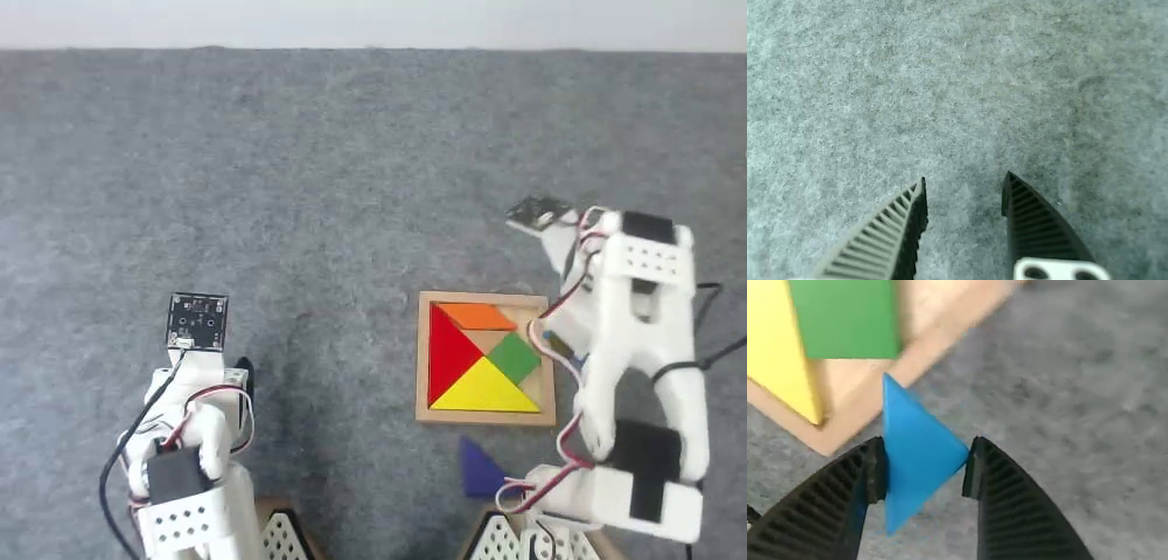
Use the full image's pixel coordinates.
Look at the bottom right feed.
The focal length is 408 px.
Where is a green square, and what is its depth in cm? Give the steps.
Position in the image: (843, 305)
Opposite edges: (795, 309), (897, 307)
Span in pixels = sqrt((897 - 795)**2 + (309 - 307)**2) = 102 px
Actual span ~ 3.5 cm
Distance = focal length * actual span / span in pixels = 408 * 3.5 / 102 = 14.0 cm
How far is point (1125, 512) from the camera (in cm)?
18.6
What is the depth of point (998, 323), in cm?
14.8
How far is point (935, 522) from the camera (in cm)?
20.1
